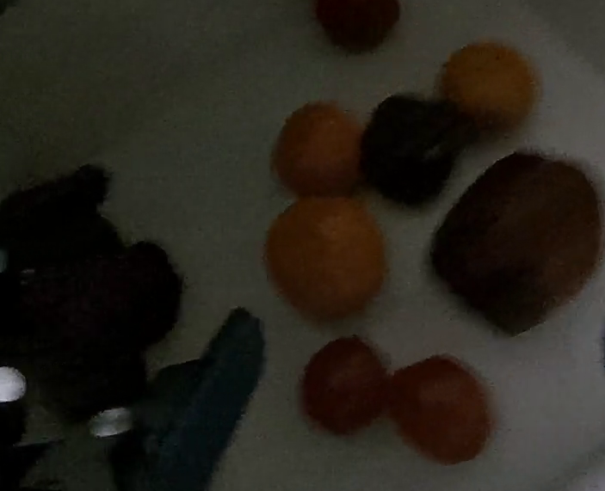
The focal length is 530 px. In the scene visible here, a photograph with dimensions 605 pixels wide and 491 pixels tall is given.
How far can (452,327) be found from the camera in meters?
0.197

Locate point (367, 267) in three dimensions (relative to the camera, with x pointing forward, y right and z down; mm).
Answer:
(185, 22, 8)

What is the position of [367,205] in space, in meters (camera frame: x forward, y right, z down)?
(0.218, 0.027, -0.016)

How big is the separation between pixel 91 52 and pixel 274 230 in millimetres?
117

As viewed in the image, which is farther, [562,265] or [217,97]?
[217,97]

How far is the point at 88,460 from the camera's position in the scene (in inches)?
3.18

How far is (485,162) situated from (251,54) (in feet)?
0.423

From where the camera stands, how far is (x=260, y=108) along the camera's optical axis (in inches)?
9.66

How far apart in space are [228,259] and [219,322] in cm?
2.7

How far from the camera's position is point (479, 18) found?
232 mm

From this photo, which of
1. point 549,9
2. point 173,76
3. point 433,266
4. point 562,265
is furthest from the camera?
point 173,76

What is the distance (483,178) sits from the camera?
7.02 inches

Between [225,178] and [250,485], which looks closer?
[250,485]

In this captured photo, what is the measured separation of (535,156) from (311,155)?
3.31 inches

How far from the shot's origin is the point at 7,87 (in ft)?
0.669

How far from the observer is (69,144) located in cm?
25.0

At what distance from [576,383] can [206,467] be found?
148 millimetres

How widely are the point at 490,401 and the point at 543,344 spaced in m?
0.030

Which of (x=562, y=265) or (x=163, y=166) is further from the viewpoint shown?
(x=163, y=166)

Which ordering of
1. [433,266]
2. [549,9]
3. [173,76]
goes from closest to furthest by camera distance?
[433,266], [549,9], [173,76]

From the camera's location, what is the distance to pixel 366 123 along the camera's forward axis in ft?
0.686

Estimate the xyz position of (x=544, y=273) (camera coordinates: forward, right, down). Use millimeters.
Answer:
(157, 77, 10)

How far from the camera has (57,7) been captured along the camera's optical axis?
188 millimetres
